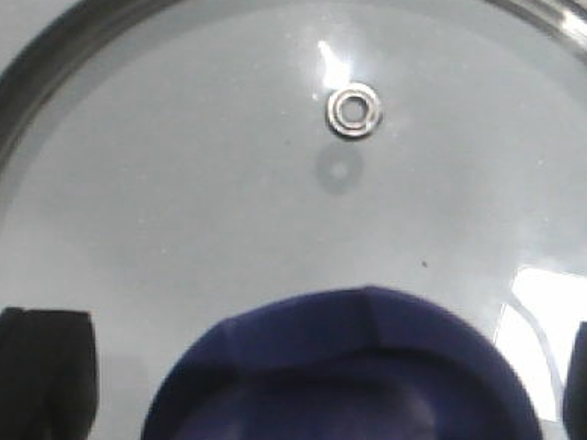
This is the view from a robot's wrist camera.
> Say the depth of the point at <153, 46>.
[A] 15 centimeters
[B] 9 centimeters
A
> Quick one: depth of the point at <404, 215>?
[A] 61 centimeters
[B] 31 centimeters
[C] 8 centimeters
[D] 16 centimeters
D
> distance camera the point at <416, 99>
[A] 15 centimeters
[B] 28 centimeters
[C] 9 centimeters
A
